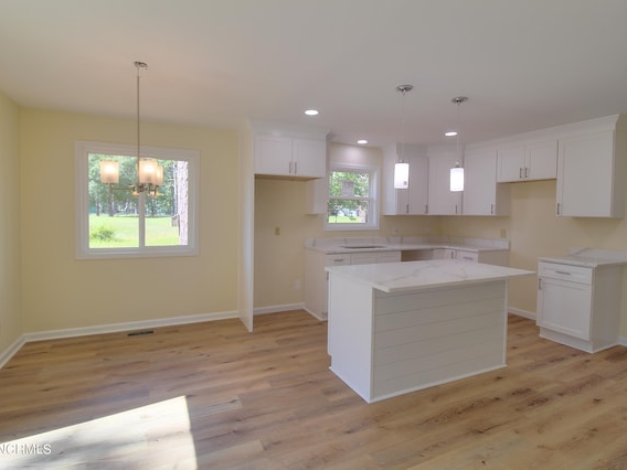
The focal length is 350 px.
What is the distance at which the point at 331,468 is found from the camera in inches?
75.9

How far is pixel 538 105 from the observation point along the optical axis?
3.32 meters

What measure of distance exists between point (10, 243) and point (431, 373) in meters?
4.09

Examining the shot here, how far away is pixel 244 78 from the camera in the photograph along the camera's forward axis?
2745mm

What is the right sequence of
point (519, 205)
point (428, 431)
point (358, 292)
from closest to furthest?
1. point (428, 431)
2. point (358, 292)
3. point (519, 205)

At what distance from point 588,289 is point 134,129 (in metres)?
5.23

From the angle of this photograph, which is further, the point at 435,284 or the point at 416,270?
the point at 416,270

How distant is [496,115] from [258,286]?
138 inches

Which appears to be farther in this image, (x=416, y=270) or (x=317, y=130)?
(x=317, y=130)

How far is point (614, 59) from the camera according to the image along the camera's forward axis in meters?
2.37

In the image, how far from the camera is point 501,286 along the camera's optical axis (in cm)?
319

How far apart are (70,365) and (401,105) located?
3.93 metres

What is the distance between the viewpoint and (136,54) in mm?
2332

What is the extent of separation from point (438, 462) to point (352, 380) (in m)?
0.92

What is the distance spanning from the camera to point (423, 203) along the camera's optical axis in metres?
5.50

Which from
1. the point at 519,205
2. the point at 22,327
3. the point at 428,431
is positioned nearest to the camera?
the point at 428,431

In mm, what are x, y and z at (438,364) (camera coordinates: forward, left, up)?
(2878, -1034, -1072)

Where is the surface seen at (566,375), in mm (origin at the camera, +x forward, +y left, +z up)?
(3103, -2240, -1246)

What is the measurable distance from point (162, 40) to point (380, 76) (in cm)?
155

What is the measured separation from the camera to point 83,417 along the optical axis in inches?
92.1

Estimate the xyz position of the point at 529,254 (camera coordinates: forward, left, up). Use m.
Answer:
(4.76, -2.93, -0.26)

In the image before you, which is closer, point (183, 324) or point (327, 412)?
point (327, 412)

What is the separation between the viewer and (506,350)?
340 cm
